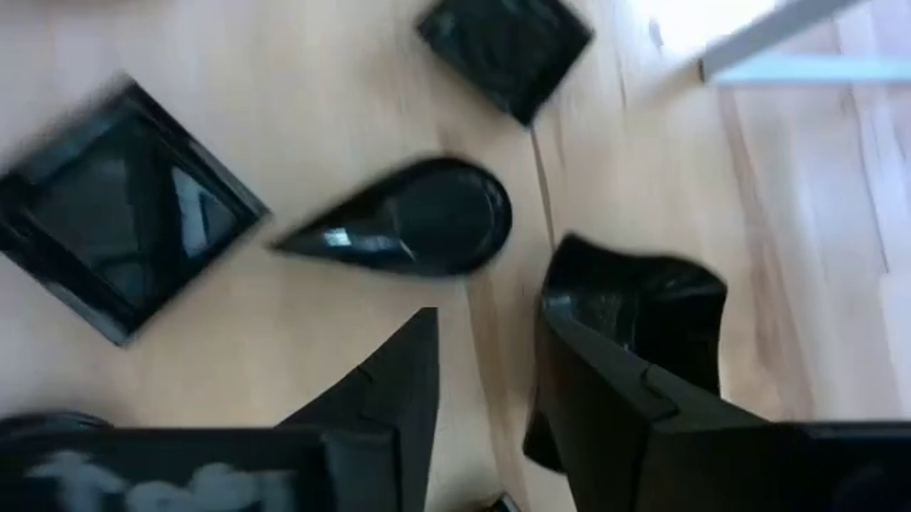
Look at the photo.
**Question:** Is the teardrop dish at (x=412, y=216) left or right of the gripper, and by how much, in inches? Roughly is fine.
**Answer:** left by 1 inch

**Question:** How far does the hand need to go straight ahead to be even with the teardrop dish at (x=412, y=216), in inches? Roughly is fine.
**Answer:** approx. 3 inches

**Question:** How far is the square dish at (x=634, y=319) beyond where the jaws currently end, along the gripper axis, in inches? Roughly is fine.
**Answer:** approx. 3 inches

**Question:** Is the square dish at (x=634, y=319) positioned to the left or right of the gripper in this frame?
**Answer:** right

